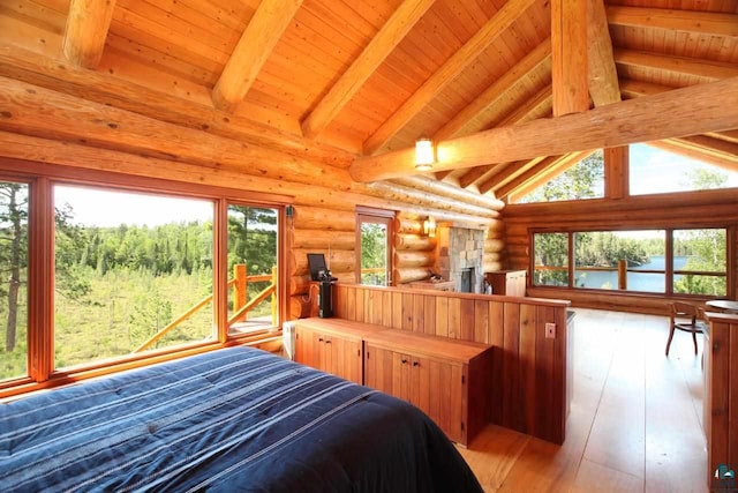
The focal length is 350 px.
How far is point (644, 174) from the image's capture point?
7496 millimetres

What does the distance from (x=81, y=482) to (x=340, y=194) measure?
385 cm

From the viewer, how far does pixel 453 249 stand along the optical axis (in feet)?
21.3

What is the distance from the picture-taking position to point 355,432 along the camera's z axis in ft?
4.66

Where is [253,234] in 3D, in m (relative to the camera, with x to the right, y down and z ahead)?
(-1.26, -0.13, 3.80)

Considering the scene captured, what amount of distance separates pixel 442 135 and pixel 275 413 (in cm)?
479

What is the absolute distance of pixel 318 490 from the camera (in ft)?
3.83

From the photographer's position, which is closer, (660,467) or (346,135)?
(660,467)

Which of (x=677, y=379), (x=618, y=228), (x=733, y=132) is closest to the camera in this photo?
(x=677, y=379)

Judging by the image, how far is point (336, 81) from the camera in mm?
3766

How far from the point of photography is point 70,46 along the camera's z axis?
233 cm

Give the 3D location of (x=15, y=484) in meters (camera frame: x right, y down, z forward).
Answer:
(-1.13, 0.76, 1.12)

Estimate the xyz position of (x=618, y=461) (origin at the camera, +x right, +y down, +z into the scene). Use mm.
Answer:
(1789, 1537, 2504)

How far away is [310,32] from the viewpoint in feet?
10.5

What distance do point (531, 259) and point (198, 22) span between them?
880cm

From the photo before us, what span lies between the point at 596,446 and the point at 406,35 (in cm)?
399

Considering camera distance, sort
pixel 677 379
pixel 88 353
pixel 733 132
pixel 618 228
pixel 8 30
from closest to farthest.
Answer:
1. pixel 8 30
2. pixel 88 353
3. pixel 677 379
4. pixel 733 132
5. pixel 618 228

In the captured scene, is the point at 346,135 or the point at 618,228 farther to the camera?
the point at 618,228

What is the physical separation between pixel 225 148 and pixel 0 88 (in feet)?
4.88

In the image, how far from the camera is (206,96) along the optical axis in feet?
10.5

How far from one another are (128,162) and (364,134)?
9.49ft

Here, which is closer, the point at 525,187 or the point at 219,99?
the point at 219,99

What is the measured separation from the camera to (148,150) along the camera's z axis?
2.87 meters
